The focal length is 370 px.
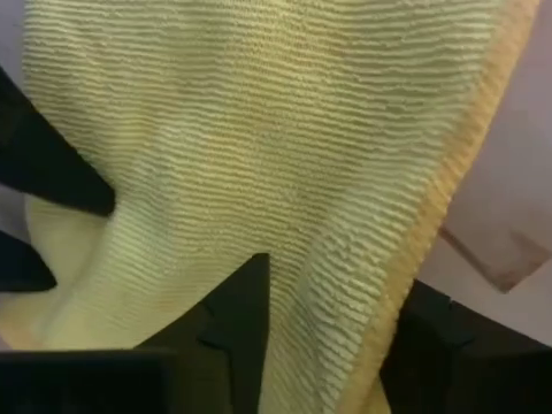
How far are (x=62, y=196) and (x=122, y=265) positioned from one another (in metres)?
0.028

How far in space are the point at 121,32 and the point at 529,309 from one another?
0.149 m

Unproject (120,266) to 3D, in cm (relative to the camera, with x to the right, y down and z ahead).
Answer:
(-5.1, 1.9, 12.4)

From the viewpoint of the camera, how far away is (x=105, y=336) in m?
0.130

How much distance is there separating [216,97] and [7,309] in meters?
0.122

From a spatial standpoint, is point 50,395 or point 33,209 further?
point 33,209

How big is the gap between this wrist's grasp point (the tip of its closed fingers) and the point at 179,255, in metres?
0.045

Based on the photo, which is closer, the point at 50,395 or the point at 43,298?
the point at 50,395

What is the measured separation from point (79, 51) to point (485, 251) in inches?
5.49

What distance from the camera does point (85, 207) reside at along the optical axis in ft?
0.388

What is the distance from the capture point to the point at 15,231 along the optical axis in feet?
0.505

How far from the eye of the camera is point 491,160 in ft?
0.338

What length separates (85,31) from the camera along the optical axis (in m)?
0.121

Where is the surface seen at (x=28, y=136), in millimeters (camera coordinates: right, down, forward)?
(-68, -19, 103)

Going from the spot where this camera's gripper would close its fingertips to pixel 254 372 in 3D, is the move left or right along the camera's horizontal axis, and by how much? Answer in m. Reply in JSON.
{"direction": "left", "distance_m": 0.019}

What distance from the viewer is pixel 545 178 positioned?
0.100 m

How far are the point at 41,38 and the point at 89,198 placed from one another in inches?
2.21

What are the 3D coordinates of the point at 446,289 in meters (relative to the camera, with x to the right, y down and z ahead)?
(0.051, 0.025, 0.110)

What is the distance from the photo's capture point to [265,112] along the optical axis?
107 mm

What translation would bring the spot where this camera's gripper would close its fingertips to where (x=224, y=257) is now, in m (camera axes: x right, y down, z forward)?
(-0.030, -0.004, 0.007)

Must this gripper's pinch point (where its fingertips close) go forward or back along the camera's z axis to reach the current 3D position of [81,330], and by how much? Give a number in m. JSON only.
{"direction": "forward", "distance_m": 0.023}

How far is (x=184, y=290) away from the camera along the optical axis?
0.394 ft

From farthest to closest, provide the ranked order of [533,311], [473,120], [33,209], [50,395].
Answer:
[33,209] > [533,311] > [473,120] > [50,395]

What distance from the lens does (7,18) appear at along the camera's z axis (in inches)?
5.66

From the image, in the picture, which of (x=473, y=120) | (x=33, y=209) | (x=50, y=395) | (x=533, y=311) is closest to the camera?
(x=50, y=395)

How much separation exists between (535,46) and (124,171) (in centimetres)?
12.5

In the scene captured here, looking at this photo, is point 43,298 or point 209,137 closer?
point 209,137
